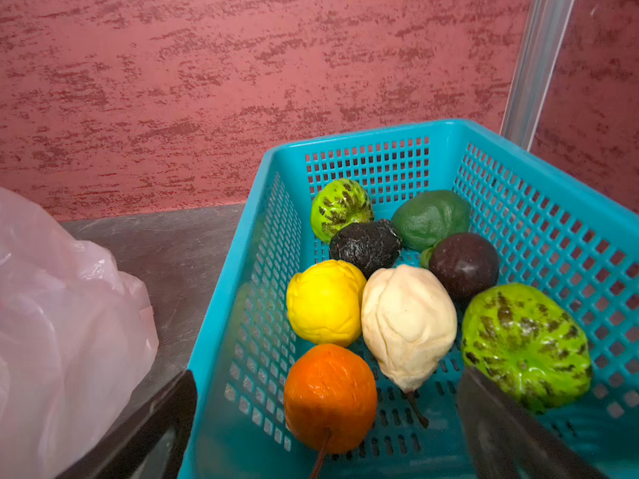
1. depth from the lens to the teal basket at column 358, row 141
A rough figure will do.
35 cm
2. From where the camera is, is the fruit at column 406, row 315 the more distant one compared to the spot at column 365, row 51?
No
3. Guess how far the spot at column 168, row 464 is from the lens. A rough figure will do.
8 cm
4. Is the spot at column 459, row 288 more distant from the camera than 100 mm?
Yes
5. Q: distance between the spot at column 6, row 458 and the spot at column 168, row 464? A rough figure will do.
14 cm
